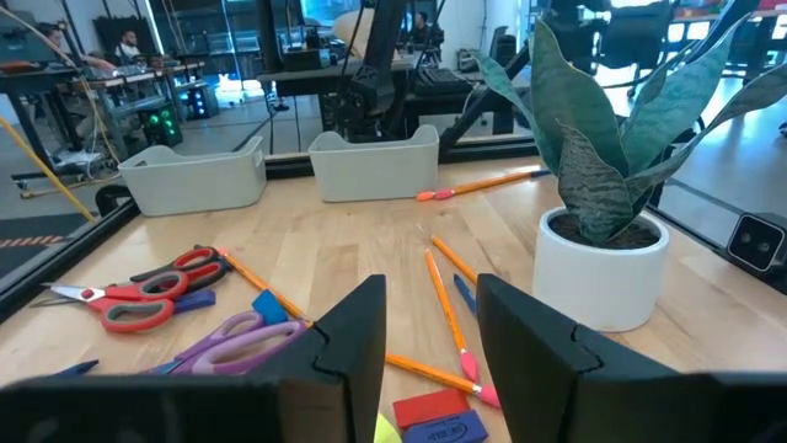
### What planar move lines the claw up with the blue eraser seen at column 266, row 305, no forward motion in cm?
13.2 centimetres to the left, then 14.1 centimetres down

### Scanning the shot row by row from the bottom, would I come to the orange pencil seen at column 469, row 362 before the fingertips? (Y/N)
Y

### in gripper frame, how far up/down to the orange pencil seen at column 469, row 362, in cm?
13.8 centimetres down

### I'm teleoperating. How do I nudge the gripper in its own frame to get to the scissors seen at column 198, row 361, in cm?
16.3 centimetres to the left, then 14.6 centimetres down, then 15.3 centimetres forward

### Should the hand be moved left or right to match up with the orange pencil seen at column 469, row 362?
Right

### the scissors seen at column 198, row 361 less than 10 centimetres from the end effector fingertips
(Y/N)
N

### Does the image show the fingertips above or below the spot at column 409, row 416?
Above

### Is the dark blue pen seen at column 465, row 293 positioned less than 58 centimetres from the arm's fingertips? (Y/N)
Y

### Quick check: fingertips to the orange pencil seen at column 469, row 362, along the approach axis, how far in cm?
14.2 centimetres

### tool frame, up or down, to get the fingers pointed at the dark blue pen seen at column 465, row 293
Down

